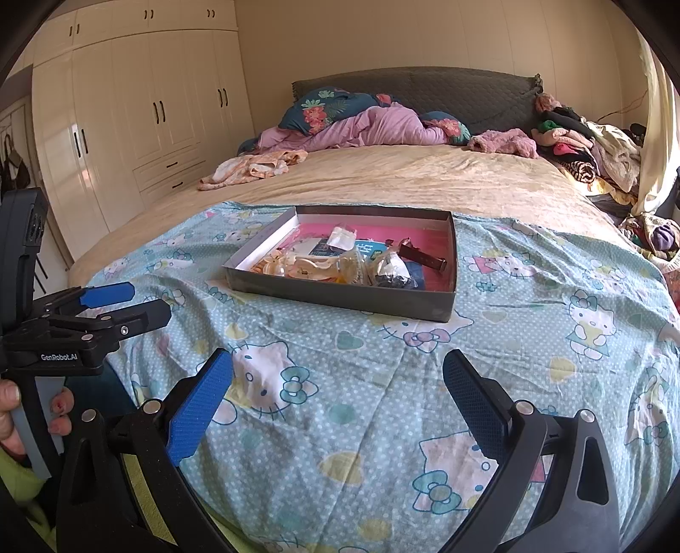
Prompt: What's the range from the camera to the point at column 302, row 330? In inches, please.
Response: Roughly 10.9 inches

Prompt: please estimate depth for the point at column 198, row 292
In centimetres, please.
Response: Roughly 33.0 centimetres

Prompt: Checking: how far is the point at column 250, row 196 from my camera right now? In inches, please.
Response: Roughly 30.8 inches

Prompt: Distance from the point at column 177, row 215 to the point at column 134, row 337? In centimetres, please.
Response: Roughly 64.4 centimetres

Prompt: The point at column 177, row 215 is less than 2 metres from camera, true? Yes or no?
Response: Yes

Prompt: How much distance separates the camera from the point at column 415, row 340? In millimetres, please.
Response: Roughly 246 millimetres

